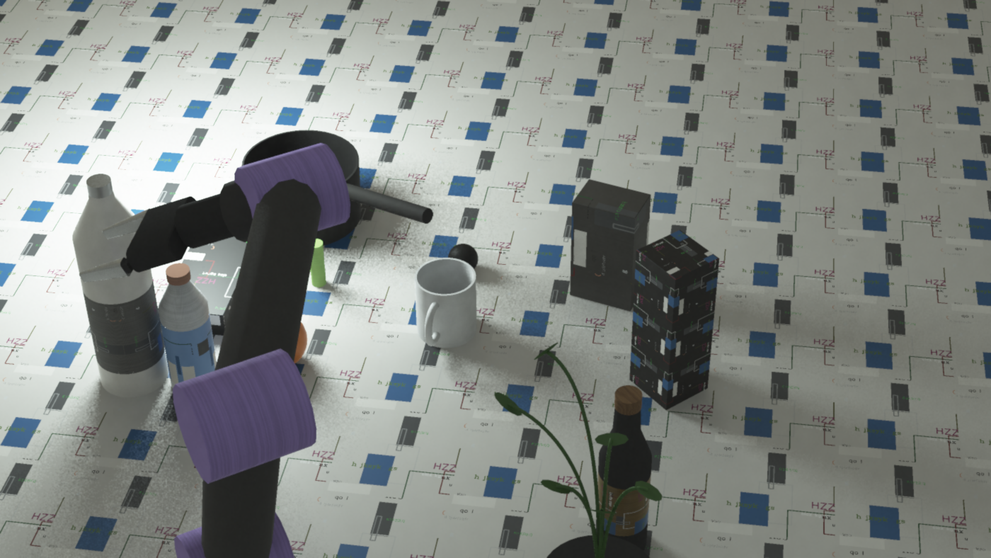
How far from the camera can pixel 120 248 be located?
2062 millimetres

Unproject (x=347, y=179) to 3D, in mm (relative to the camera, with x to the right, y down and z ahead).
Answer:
(-210, -142, 2421)

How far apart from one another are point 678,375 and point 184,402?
86.1cm

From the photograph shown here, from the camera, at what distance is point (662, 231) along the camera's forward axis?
2475 millimetres

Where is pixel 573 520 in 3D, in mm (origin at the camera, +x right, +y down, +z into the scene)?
(93, 287, 2023)

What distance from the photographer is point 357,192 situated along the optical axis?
2387 millimetres

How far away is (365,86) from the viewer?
279.9 centimetres

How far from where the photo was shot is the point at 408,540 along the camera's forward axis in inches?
78.71

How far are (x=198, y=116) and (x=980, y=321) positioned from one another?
1253 mm

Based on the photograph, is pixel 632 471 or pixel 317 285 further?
pixel 317 285

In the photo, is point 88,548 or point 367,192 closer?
point 88,548

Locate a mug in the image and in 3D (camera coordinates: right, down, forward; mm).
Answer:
[446, 302], at (-64, 31, 2226)

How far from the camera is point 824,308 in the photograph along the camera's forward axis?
233.3cm

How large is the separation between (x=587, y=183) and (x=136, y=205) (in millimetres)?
705

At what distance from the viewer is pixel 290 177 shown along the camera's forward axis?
179.3 cm

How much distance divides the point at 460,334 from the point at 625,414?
46.0 centimetres

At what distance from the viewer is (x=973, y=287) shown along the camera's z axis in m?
2.365

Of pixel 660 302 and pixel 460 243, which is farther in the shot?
pixel 460 243
